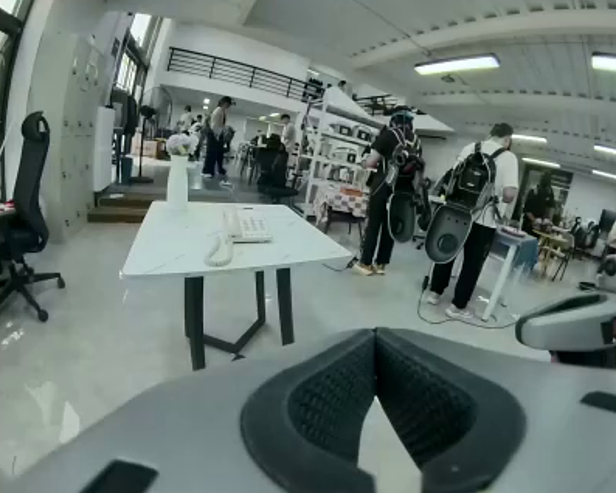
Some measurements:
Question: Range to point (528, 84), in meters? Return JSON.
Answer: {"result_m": 1.993}

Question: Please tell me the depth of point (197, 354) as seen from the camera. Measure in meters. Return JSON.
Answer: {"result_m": 0.897}

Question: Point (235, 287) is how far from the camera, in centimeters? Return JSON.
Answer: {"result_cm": 190.0}

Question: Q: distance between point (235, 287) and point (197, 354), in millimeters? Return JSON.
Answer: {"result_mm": 1017}

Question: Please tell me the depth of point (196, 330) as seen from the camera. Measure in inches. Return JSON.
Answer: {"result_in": 34.1}

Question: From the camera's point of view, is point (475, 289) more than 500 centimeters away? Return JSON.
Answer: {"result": false}

